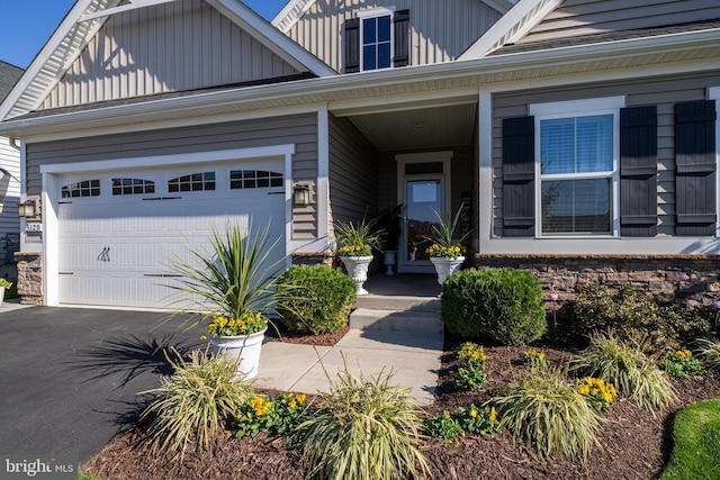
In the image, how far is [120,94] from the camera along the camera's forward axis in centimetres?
632

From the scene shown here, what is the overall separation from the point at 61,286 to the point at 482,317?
7173 mm

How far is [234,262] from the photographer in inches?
125

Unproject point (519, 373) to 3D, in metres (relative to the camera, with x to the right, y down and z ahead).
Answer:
(1.25, 1.05, 2.89)

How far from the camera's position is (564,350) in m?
3.73

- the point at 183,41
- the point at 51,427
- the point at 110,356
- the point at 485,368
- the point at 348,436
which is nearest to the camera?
the point at 348,436

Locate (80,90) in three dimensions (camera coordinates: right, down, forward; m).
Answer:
(-4.95, -2.65, 6.52)

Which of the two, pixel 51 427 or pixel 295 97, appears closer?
pixel 51 427

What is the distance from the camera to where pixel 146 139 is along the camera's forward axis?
5926 mm

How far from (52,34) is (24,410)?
6.50 meters

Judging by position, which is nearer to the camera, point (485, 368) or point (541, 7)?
point (485, 368)

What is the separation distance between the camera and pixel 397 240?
303 inches

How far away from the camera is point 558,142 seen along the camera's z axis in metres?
4.45

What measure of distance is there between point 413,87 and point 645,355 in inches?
151

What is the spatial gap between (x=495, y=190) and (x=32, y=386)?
5.14 metres

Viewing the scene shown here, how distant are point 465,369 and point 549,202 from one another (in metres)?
2.58

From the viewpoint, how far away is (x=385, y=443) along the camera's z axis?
193 cm

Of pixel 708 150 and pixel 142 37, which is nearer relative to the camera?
pixel 708 150

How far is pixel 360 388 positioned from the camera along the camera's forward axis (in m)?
2.30

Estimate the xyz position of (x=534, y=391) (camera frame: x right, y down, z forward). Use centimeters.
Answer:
(111, 96, 233)

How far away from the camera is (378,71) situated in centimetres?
468

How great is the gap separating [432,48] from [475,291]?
15.8ft

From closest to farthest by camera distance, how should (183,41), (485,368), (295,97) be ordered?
1. (485,368)
2. (295,97)
3. (183,41)
